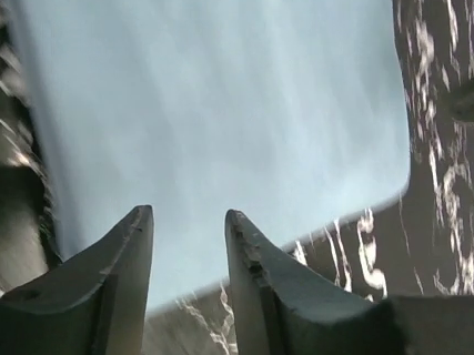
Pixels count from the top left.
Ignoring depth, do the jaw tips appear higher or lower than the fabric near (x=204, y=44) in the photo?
The jaw tips are lower in the photo.
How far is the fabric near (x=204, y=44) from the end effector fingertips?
The fabric near (x=204, y=44) is 117 mm away.
